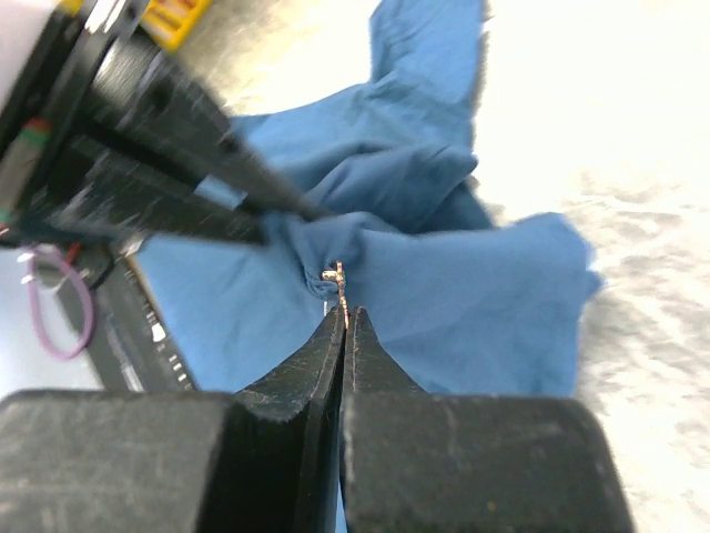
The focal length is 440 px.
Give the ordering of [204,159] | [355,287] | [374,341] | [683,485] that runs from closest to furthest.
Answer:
[374,341]
[204,159]
[355,287]
[683,485]

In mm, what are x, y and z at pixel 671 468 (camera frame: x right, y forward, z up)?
(202, 282, -133)

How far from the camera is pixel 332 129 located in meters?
0.399

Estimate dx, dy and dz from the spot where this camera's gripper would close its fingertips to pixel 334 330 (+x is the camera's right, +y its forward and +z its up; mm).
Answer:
(-3, -30, 1)

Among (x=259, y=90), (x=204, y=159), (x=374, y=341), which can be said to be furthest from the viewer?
(x=259, y=90)

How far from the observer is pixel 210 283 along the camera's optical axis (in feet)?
1.514

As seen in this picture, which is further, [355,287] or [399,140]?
[399,140]

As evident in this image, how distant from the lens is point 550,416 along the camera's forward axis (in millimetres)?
33

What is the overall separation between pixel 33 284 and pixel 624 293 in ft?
2.319

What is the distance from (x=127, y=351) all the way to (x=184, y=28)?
37.9 cm

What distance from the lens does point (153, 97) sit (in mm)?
120

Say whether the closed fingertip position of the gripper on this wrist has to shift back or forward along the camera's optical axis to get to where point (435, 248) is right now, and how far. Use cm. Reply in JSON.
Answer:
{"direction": "forward", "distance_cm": 6.3}

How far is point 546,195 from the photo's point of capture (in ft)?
1.074

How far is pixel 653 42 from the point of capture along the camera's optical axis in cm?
30.4

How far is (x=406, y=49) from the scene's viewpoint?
1.234 ft

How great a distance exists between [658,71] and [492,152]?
0.122 metres

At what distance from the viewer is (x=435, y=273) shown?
0.216 metres

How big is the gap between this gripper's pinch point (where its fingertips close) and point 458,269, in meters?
0.090

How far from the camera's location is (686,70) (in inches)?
11.59

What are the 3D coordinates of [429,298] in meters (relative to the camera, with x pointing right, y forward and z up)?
(0.034, 0.220, -0.017)

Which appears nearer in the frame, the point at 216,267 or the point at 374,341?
the point at 374,341

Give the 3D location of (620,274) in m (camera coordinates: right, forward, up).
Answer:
(0.180, 0.302, -0.007)

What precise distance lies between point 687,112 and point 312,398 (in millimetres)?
340

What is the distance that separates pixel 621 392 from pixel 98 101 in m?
0.335

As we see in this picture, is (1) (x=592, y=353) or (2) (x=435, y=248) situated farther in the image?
(1) (x=592, y=353)

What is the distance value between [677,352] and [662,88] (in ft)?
0.594

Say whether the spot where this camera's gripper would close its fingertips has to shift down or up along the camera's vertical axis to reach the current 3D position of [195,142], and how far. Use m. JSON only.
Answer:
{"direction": "up", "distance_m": 0.056}
